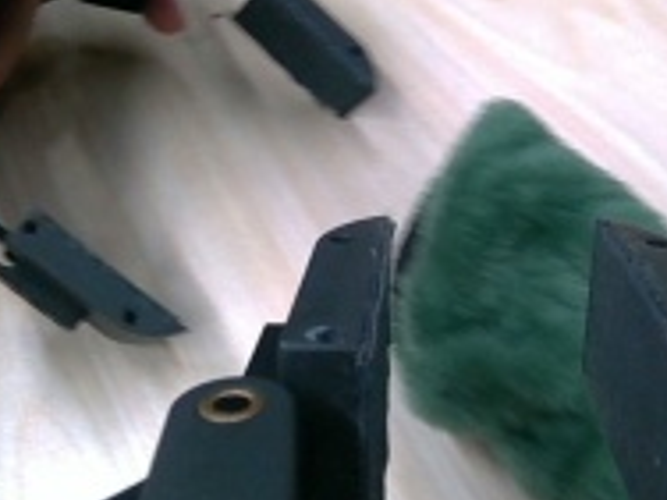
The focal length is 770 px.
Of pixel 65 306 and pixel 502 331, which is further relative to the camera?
pixel 65 306

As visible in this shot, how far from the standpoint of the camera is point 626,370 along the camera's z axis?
8.3cm

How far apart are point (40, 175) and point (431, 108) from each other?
11.5 centimetres

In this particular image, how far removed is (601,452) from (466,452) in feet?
0.142

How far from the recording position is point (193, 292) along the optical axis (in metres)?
0.198

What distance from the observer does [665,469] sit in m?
0.073

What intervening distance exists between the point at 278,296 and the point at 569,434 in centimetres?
8.5

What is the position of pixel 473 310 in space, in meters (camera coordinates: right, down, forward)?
(0.028, 0.012, 0.149)

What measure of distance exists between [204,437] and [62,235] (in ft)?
0.368

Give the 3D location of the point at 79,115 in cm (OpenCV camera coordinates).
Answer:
(-7.7, -4.2, 24.5)

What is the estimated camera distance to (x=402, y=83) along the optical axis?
225 mm

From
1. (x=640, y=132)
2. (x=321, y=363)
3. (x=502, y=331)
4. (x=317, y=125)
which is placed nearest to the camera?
(x=321, y=363)

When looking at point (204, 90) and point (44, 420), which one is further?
point (204, 90)

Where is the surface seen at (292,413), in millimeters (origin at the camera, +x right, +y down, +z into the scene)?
(-3, 14, 70)

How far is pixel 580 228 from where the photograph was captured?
14.6cm

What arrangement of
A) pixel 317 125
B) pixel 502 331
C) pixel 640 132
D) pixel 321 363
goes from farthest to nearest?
pixel 317 125 → pixel 640 132 → pixel 502 331 → pixel 321 363

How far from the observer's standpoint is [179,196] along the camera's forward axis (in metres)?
0.217

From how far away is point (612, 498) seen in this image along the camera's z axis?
11.4cm

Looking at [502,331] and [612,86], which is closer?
[502,331]

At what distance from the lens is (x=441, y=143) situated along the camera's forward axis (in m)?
0.208

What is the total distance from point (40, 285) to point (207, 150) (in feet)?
0.232

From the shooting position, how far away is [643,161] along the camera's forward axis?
0.191 metres

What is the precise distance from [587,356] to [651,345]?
0.072ft
